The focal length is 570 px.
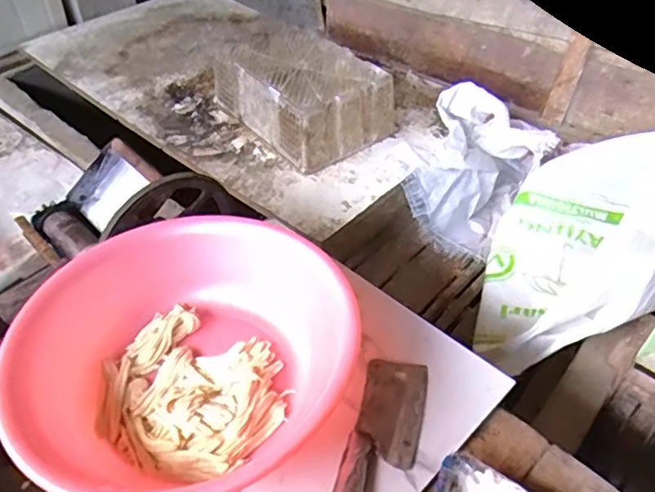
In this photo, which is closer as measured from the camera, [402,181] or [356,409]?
[356,409]

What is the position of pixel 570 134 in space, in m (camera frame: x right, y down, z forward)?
(0.723, -0.332, 1.683)

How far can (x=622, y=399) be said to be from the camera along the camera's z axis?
101.9 cm

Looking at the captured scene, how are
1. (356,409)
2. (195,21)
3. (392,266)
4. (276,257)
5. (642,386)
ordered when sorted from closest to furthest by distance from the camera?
(356,409) → (276,257) → (642,386) → (392,266) → (195,21)

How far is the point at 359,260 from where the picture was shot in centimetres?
146.5

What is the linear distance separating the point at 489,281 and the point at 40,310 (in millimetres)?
873

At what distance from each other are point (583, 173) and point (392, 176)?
18.89 inches

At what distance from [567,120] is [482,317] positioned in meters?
0.81

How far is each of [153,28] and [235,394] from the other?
6.162 feet

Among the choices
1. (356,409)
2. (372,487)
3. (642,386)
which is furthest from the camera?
(642,386)

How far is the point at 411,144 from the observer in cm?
151.0

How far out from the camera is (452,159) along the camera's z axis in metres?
1.46

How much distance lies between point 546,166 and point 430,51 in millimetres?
645

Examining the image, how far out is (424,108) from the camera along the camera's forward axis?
67.29 inches

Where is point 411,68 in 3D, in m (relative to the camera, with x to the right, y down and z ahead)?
(0.283, -0.600, 1.908)

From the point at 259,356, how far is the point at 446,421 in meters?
0.26

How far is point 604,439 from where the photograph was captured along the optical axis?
1.04 meters

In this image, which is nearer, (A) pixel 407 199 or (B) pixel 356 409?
(B) pixel 356 409

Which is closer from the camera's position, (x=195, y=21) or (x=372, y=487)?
(x=372, y=487)

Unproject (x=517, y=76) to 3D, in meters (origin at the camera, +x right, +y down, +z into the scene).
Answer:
(0.566, -0.505, 1.685)

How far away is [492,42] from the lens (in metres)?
1.70

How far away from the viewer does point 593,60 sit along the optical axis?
155.1 cm

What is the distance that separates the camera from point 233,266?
33.15 inches
